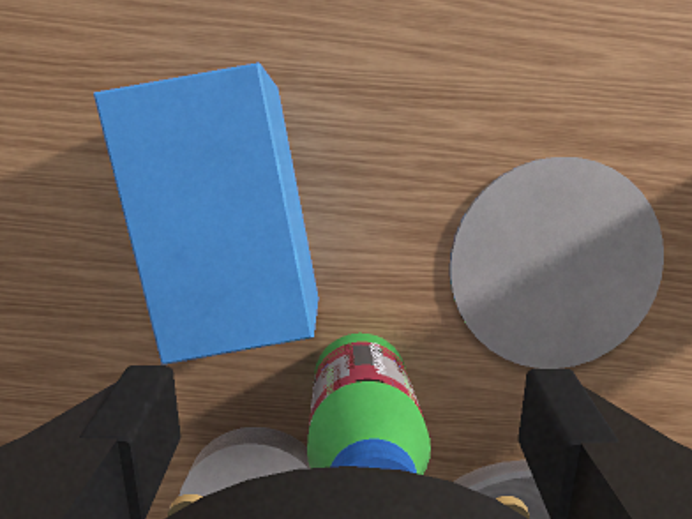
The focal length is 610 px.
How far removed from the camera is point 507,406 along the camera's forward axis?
302 millimetres

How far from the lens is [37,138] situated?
0.279 m

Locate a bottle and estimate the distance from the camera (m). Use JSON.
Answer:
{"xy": [366, 408], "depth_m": 0.210}

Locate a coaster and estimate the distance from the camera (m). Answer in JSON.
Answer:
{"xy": [556, 262], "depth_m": 0.287}

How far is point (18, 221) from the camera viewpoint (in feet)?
0.932

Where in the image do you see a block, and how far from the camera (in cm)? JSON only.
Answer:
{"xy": [212, 210], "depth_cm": 21.5}

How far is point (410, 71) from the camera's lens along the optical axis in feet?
0.909

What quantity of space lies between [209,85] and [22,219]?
134 millimetres

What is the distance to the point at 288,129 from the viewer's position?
0.919 feet

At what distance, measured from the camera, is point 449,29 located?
0.275 m

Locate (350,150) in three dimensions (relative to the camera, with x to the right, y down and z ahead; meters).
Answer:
(0.002, -0.050, 0.282)

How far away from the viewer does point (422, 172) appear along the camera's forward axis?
284mm

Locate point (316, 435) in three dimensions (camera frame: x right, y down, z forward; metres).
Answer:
(-0.010, 0.063, 0.214)

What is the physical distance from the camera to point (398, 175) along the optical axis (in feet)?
0.932

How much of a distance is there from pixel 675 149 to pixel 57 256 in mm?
293

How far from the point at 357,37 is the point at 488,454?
0.211 meters
